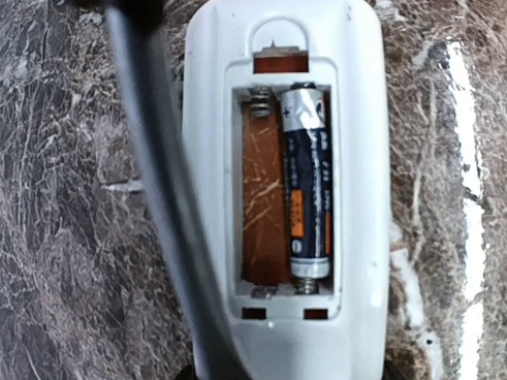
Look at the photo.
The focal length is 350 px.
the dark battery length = 4.6 cm
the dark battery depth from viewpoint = 7.6 cm
